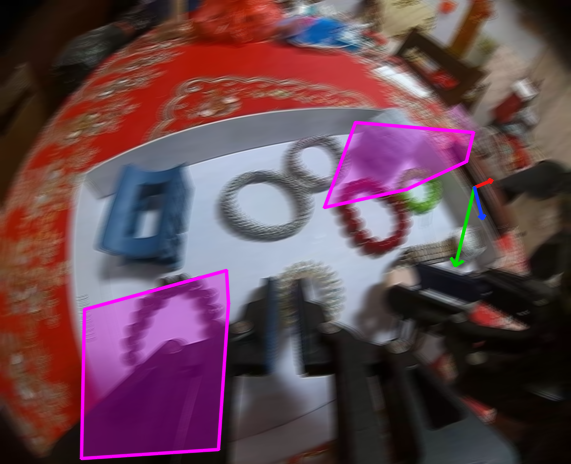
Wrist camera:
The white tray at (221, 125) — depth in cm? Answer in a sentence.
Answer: The distance between the lens and the white tray at (221, 125) is 14.8 centimeters.
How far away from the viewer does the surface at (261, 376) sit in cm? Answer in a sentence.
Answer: The camera sees the surface at (261, 376) at a depth of 10.8 centimeters.
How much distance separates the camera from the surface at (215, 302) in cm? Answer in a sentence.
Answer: The image puts the surface at (215, 302) at a depth of 12.3 centimeters.
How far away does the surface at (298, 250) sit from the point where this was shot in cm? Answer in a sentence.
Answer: The range from the camera to the surface at (298, 250) is 14.6 centimeters.
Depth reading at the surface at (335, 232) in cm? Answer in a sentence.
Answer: The range from the camera to the surface at (335, 232) is 15.6 centimeters.
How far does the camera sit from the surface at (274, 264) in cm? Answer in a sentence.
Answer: The distance between the camera and the surface at (274, 264) comes out to 14.0 centimeters.
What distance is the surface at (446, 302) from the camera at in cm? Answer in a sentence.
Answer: The z-distance from the camera to the surface at (446, 302) is 8.8 centimeters.
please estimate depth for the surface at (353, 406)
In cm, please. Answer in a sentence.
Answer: In this image, the depth of the surface at (353, 406) is roughly 4.3 centimeters.
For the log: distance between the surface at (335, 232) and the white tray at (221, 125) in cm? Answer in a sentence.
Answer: The estimated distance from the white tray at (221, 125) to the surface at (335, 232) is 11.7 centimeters.
